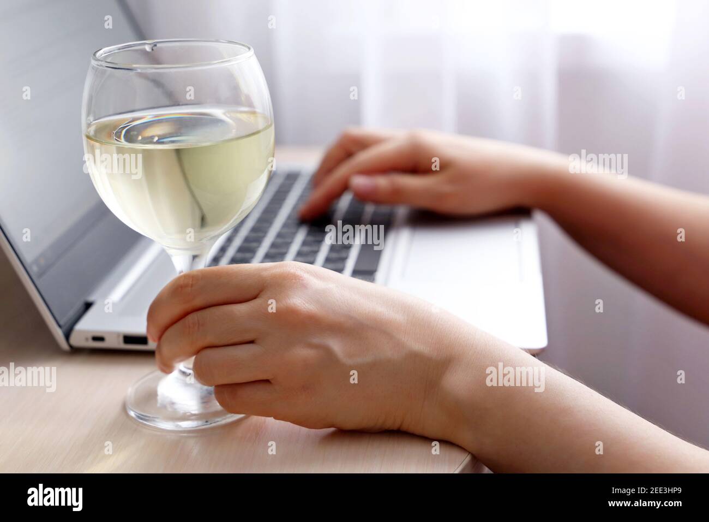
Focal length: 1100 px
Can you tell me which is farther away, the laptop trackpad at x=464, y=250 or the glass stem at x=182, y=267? the laptop trackpad
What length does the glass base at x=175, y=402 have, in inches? 2.2 in
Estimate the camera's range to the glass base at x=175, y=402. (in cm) 53.4 cm
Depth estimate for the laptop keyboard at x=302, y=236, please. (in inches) 28.0 in
